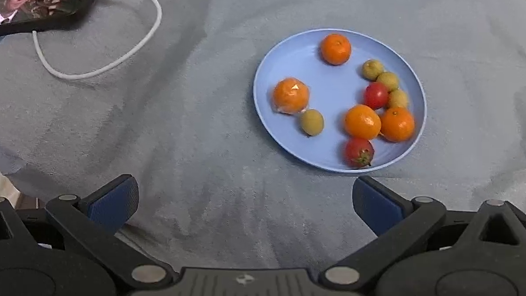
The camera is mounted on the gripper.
Q1. Which way does the tomato @ 357,151 travel if it's shoved outward, away from the photo's middle, left or right?
A1. Right

Q2. Going straight to the tomato @ 357,151 from the phone, does the wrist move toward the image's left or right side?
A2. Right

Q3. Would shoving the phone leftward bring it closer to the middle of the picture?
A3. No

Q4. If a printer prints this photo starting from its top edge, which of the phone or the tomato @ 357,151 gets printed first?
A4. The phone

